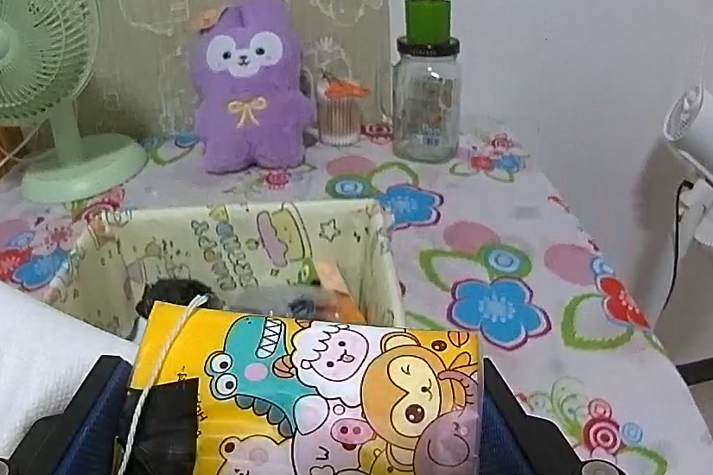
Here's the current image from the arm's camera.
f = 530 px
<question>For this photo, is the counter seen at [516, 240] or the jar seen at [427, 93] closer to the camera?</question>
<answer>Looks like the counter.</answer>
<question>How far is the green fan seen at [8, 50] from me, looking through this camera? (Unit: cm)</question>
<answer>Maybe 45.4 centimeters.</answer>
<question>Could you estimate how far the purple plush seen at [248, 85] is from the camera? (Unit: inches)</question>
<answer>23.2 inches from the camera.</answer>
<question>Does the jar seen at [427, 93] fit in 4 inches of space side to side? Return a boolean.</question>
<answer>True</answer>
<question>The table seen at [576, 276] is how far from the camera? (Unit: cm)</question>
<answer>Close to 40.7 centimeters.</answer>
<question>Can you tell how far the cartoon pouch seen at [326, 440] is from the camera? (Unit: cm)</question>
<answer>It's 9.4 centimeters away.</answer>
